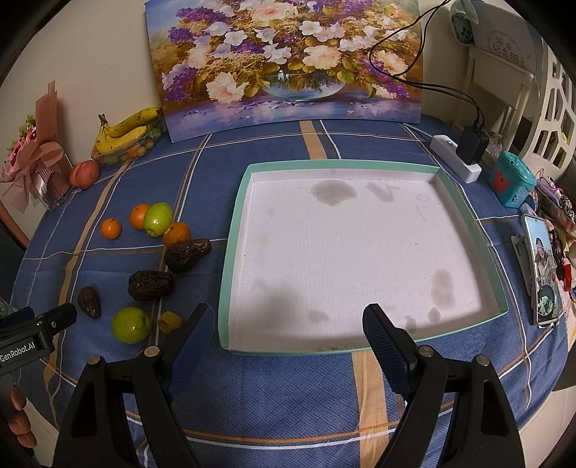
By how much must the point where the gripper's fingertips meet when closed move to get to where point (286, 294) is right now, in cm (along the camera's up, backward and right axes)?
(-0.8, -7.5, -0.1)

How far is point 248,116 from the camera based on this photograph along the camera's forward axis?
15.53 inches

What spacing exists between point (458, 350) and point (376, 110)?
0.463 metres

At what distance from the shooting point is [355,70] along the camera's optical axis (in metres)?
0.324

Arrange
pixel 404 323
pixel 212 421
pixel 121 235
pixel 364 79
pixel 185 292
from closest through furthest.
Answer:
pixel 212 421, pixel 404 323, pixel 185 292, pixel 121 235, pixel 364 79

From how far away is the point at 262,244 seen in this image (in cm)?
23.8

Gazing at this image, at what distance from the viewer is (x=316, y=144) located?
1.101 feet

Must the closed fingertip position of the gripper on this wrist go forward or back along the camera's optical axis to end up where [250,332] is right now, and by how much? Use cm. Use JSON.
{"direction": "forward", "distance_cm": 5.7}

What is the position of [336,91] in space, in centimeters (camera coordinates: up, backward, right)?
(31.7, -36.1, 10.1)

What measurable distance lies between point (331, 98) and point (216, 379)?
49.5cm

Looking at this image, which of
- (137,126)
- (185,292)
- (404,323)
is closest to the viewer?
(404,323)

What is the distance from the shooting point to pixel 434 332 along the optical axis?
0.546 feet

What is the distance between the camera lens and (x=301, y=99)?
37.4 cm

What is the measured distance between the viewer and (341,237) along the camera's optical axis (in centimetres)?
23.5

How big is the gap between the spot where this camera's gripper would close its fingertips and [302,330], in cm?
6.7

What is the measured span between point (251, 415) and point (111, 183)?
1.647ft

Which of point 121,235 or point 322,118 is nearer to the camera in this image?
point 121,235

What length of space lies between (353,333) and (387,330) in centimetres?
10.5

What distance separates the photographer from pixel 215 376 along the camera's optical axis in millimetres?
164

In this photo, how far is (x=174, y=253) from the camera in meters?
0.209

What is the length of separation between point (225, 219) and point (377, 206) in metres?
0.190

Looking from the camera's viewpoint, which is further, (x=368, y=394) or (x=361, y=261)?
(x=361, y=261)

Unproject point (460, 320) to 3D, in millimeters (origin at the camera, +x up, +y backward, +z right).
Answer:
(-77, -167, 181)

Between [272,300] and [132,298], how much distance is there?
171mm

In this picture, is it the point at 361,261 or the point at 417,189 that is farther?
the point at 417,189

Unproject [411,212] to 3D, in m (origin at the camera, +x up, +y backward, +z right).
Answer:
(0.045, -0.249, 0.159)

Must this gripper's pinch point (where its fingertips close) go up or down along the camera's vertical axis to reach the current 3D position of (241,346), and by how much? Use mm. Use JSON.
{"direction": "down", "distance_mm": 52}
